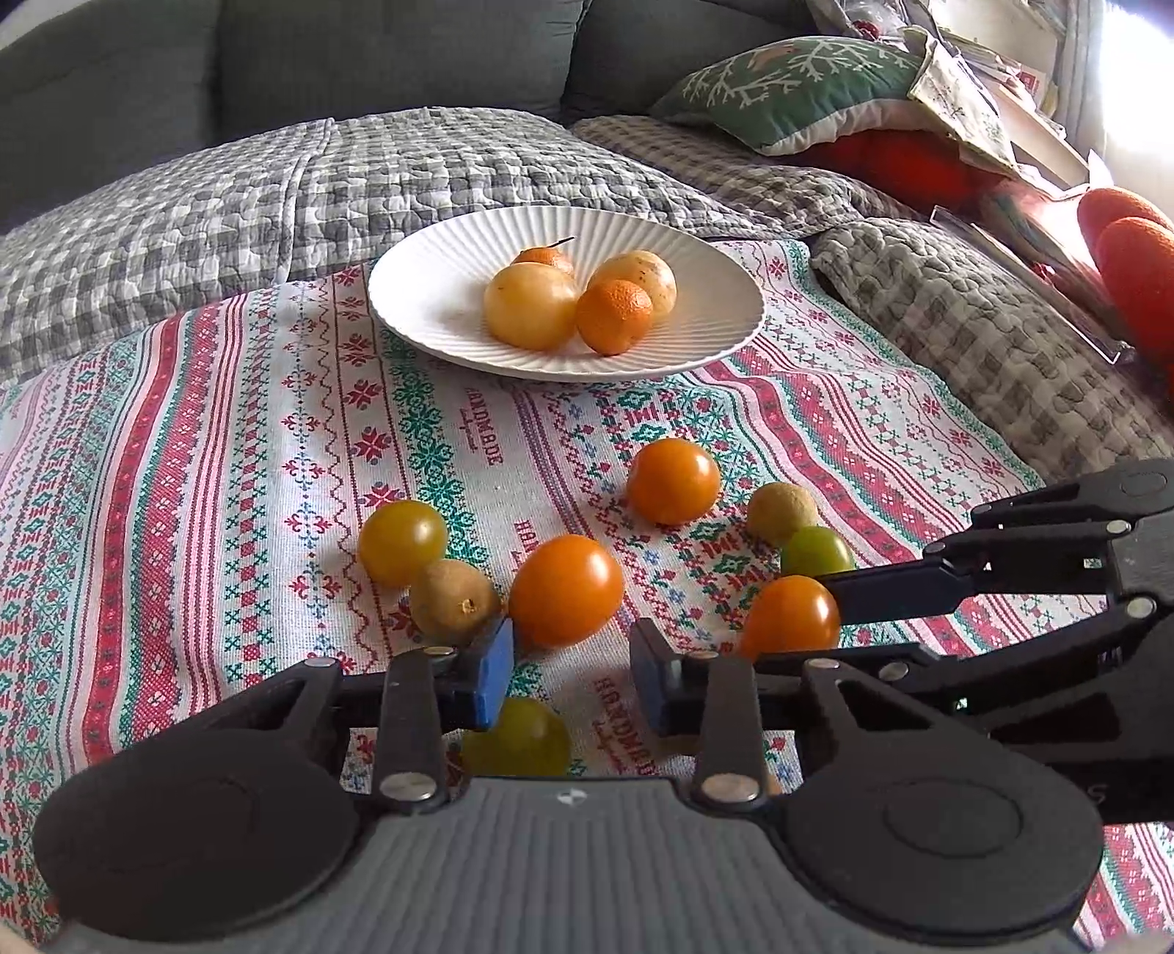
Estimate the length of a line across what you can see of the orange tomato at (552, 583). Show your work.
True size ≈ 3.1 cm
Edges: (526, 557), (598, 629)
Size in pixels = √((598 − 526)² + (629 − 557)²) = 102 px
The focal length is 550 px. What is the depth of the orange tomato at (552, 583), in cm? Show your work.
Depth = focal length × true size ÷ size in pixels = 550 × 3.1 ÷ 102 = 16.7 cm
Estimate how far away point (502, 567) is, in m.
0.195
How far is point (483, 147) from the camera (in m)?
0.409
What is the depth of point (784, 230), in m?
0.397
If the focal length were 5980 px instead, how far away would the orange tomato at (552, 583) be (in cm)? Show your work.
Depth = focal length × true size ÷ size in pixels = 5980 × 3.1 ÷ 102 = 181.7 cm
